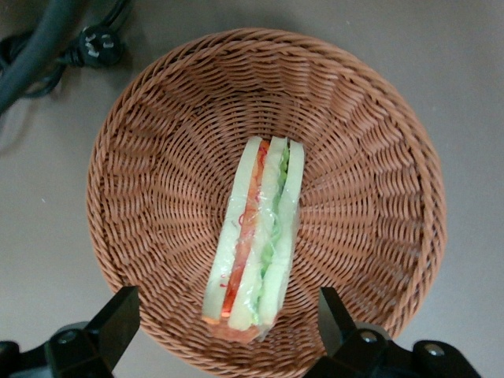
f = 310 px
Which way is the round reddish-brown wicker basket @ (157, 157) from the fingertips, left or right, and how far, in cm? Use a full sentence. The side offset from the fingertips to the round reddish-brown wicker basket @ (157, 157) works out to 8.2cm to the left.
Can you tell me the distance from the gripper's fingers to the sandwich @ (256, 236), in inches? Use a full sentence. The sandwich @ (256, 236) is located 1.9in from the end effector's fingertips.
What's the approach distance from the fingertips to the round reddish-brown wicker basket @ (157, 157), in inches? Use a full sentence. To be level with the round reddish-brown wicker basket @ (157, 157), the gripper must still advance 5.9in.
